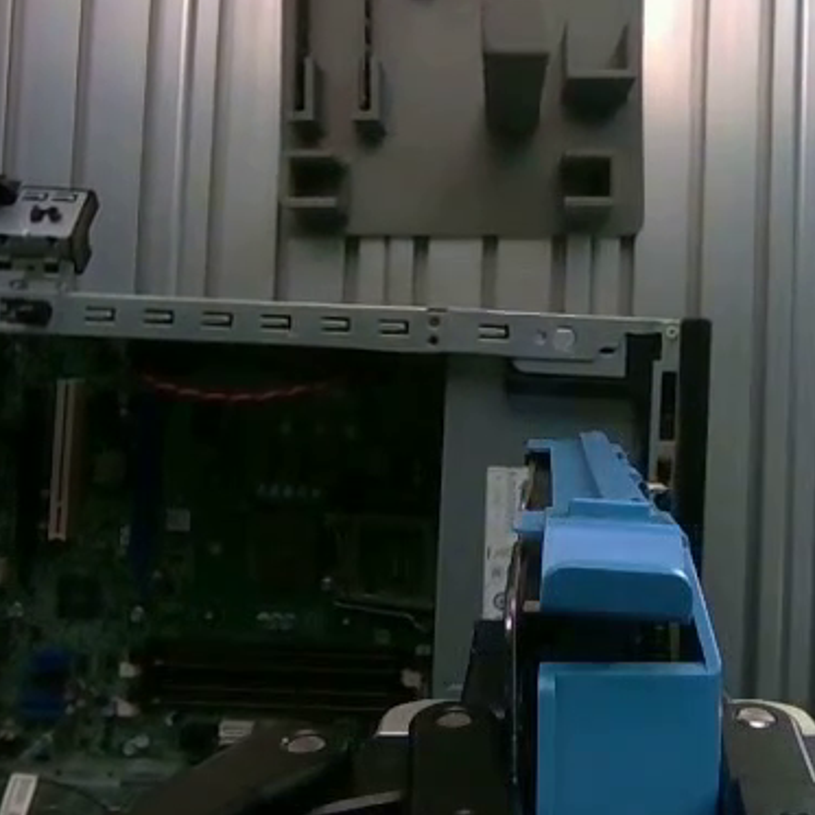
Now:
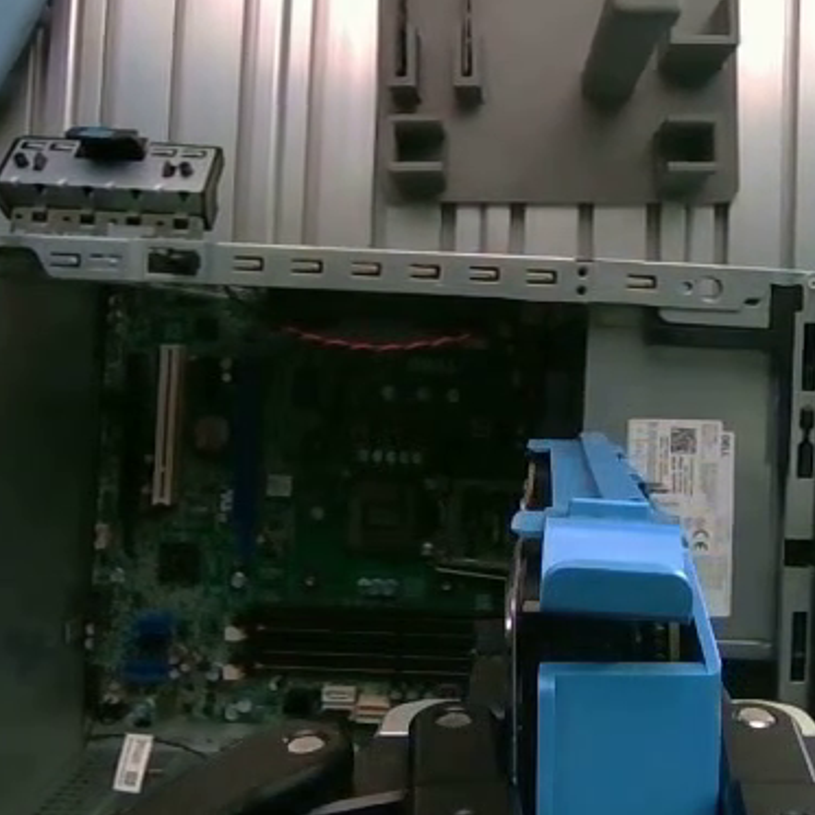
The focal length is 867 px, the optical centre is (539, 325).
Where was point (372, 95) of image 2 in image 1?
[276, 127]
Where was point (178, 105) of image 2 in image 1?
[83, 137]
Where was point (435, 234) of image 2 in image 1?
[339, 267]
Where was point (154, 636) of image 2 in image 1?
[50, 672]
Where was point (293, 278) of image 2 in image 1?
[145, 329]
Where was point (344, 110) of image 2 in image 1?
[248, 142]
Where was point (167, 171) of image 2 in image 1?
[35, 216]
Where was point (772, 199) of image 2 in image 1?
[679, 231]
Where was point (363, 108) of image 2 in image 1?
[268, 140]
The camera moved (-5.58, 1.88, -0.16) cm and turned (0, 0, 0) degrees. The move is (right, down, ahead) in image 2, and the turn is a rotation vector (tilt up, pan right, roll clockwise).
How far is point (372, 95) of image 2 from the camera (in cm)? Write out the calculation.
In image 1: (276, 127)
Lens distortion: small
Without the rotation = (276, 127) rotated by (0, 0, 0) degrees = (276, 127)
Disparity in x = 276 - 372 = -96 px
Pixels from centre = 276 - 539 = -263 px
Depth = (focal length * move right - pixels from centre * move ahead) / disparity = (867 * (-5.58) - (-263) * (-0.16)) / (-96) = (-4837.86 - 42.08) / (-96) = -4879.94 / (-96) = 50.8 cm
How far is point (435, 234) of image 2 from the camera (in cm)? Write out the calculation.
In image 1: (339, 267)
Lens distortion: small
Without the rotation = (339, 267) rotated by (0, 0, 0) degrees = (339, 267)
Disparity in x = 339 - 435 = -96 px
Pixels from centre = 339 - 539 = -200 px
Depth = (focal length * move right - pixels from centre * move ahead) / disparity = (867 * (-5.58) - (-200) * (-0.16)) / (-96) = (-4837.86 - 32) / (-96) = -4869.86 / (-96) = 50.7 cm
